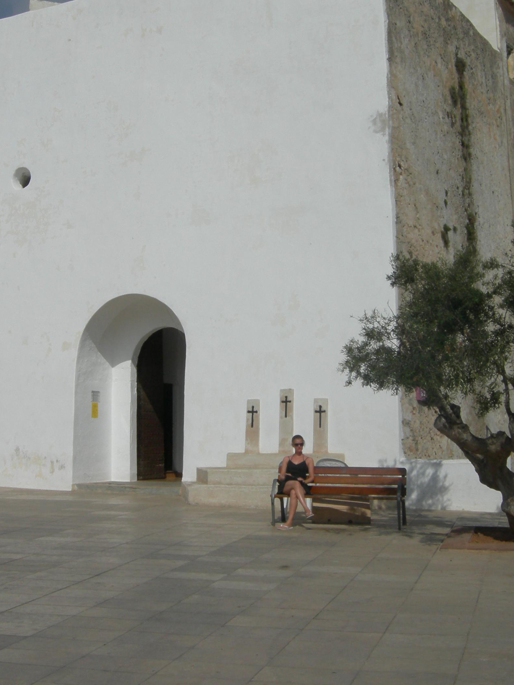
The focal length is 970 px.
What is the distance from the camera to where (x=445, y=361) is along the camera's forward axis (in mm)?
9388

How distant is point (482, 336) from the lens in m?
9.35

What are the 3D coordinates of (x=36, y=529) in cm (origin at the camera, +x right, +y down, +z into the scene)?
(-252, 213, 1123)

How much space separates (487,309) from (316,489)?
311cm

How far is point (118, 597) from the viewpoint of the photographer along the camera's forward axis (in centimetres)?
744

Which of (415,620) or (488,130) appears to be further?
(488,130)

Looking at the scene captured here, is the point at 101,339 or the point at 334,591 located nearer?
the point at 334,591

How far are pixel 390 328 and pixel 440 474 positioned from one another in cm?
354

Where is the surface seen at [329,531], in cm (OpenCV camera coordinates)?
(82, 213, 1109)

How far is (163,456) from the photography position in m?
18.1

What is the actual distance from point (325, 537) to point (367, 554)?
1.16m

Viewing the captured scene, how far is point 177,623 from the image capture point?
6623mm

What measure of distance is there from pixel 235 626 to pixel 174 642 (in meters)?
0.55

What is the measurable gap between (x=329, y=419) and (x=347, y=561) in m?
5.23

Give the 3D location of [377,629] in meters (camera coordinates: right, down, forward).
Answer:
(0.78, 1.87, 6.42)

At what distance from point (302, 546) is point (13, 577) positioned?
3.01 meters

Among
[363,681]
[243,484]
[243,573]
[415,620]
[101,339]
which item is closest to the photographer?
[363,681]

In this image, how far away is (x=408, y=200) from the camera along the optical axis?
14.6 meters

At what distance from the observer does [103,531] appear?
36.2ft

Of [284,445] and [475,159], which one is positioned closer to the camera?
[284,445]

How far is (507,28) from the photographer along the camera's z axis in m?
20.6

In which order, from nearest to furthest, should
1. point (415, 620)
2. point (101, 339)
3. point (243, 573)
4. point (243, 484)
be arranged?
point (415, 620)
point (243, 573)
point (243, 484)
point (101, 339)

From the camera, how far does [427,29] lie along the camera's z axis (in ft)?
52.7
